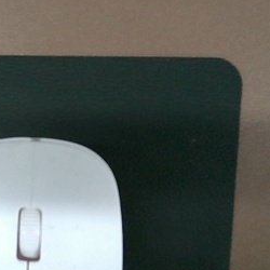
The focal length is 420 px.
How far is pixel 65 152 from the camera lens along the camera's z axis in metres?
0.122

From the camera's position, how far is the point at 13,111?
0.169 meters

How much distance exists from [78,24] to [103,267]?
10.0cm

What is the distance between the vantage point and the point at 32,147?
0.395 ft

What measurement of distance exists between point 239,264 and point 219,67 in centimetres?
8.3

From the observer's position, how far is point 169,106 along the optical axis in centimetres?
17.9

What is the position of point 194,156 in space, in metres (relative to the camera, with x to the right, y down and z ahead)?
(0.024, 0.009, 0.181)

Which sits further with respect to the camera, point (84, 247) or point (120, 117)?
point (120, 117)

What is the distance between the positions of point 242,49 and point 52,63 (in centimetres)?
7.8

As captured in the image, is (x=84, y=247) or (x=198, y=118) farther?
(x=198, y=118)

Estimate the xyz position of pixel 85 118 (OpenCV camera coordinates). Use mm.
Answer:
(-21, -7, 174)

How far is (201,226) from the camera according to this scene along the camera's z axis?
0.183 m

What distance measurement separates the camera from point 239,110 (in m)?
0.184

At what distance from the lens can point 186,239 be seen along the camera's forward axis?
0.597ft

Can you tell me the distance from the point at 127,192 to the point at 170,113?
0.122ft

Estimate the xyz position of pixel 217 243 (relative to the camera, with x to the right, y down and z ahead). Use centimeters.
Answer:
(3.4, 4.6, 18.4)

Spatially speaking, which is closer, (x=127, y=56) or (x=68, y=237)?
(x=68, y=237)

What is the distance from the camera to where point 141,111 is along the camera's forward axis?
177mm

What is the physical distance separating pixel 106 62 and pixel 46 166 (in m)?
0.069

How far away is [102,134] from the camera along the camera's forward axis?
6.89 inches

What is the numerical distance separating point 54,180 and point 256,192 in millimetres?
100
